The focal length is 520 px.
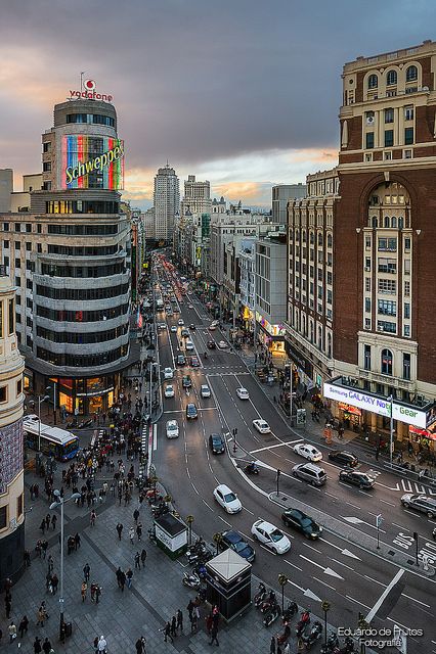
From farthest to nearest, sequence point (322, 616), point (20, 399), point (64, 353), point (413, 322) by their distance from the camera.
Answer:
point (64, 353) → point (413, 322) → point (20, 399) → point (322, 616)

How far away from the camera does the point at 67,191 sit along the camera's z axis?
7262 cm

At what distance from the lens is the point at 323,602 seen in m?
31.6

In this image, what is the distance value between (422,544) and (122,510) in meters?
25.8

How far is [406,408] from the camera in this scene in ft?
187

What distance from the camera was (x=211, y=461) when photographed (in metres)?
57.3

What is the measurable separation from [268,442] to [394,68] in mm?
46283

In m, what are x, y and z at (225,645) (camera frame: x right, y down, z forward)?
(0.46, 19.25, 31.27)

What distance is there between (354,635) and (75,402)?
49.8m

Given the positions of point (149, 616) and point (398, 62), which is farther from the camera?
point (398, 62)

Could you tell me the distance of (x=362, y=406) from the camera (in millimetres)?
62500

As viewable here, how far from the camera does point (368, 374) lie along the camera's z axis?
207ft

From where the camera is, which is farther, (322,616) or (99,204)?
(99,204)

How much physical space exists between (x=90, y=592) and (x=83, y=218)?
1956 inches

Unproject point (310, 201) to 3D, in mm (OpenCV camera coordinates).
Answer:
(13773, -18643, 77000)

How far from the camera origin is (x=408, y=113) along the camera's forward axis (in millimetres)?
58750

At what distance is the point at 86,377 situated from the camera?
71250 mm

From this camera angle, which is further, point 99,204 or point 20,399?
point 99,204

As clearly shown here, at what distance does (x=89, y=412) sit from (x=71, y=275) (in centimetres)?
1933

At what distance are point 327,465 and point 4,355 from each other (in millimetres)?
35535

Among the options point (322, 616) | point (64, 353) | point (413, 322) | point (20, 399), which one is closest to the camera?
point (322, 616)

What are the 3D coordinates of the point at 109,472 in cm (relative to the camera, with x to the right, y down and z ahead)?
(-1147, 1535, 5450)

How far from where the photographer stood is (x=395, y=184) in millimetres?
60875
